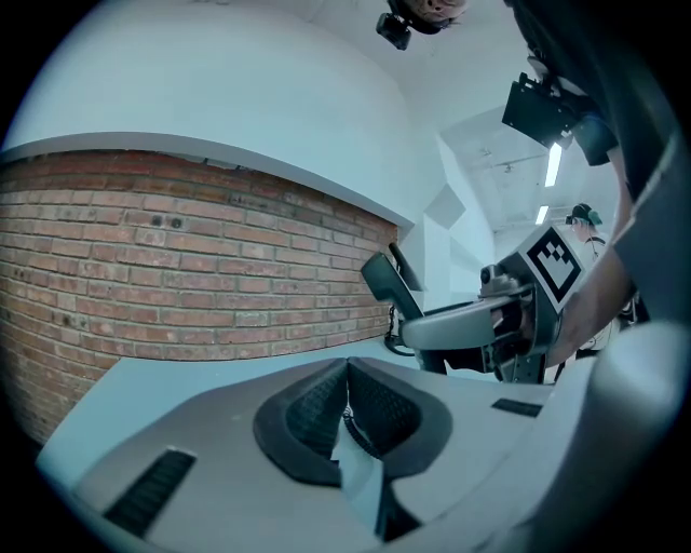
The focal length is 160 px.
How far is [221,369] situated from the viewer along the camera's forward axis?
0.386m

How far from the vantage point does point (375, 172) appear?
0.682m

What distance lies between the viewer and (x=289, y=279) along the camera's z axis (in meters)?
0.594

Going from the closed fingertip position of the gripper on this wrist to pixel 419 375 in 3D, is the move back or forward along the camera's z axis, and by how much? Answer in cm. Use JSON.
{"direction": "back", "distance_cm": 3.5}

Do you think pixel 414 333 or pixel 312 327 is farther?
pixel 312 327

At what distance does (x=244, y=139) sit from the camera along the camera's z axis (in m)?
0.361

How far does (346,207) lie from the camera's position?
0.758 m

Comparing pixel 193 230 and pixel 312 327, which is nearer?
pixel 193 230

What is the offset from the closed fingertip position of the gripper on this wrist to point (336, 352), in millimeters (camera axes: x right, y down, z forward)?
(-37, 270, 527)

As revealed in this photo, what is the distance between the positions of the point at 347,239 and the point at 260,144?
51.4cm

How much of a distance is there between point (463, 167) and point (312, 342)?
300.4 centimetres

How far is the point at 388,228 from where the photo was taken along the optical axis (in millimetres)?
944

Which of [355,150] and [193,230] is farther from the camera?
[355,150]

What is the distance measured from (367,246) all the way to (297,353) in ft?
1.978

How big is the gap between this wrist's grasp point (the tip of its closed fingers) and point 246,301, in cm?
51.6

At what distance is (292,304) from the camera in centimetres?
59.6

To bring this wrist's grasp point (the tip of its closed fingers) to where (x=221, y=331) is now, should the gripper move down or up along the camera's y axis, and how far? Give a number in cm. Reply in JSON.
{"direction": "down", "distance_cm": 13.1}

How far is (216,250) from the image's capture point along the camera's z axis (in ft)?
1.460

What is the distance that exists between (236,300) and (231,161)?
0.463 meters

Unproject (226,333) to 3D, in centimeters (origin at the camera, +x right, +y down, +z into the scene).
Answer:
(-38.6, 19.3, 45.3)

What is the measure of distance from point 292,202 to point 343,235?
0.899ft

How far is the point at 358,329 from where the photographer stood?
79.2 cm

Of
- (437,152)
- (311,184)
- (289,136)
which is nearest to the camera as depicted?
(289,136)

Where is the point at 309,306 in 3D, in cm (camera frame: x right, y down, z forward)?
(-13.6, 12.6, 63.8)

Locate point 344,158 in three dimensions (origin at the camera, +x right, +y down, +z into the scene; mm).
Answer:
(7, -474, 580)

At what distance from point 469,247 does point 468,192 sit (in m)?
0.942

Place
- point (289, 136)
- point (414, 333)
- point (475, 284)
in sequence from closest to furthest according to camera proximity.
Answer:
point (414, 333), point (289, 136), point (475, 284)
